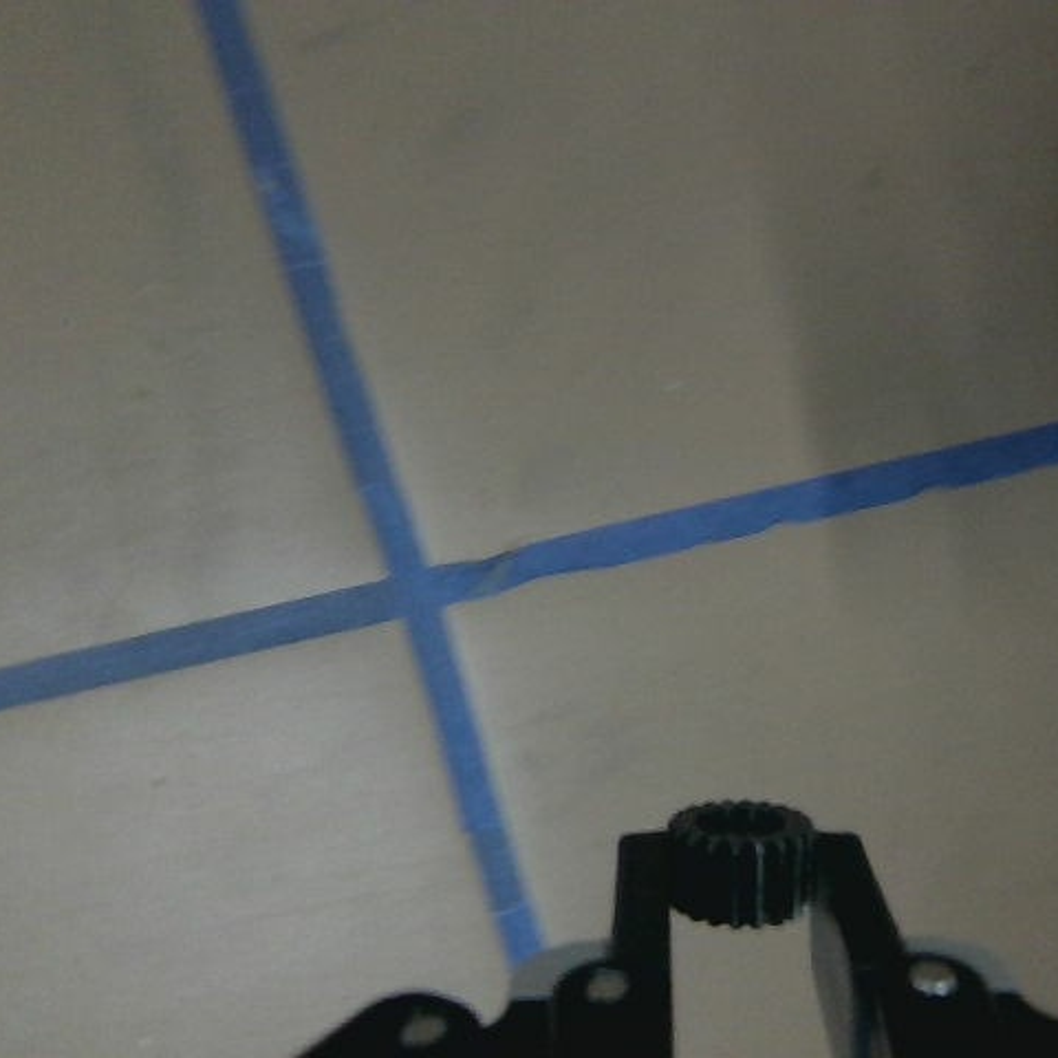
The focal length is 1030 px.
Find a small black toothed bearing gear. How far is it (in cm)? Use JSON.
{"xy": [743, 871], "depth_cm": 14.7}
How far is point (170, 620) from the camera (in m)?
0.24
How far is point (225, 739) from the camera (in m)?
0.25
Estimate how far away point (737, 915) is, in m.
0.15
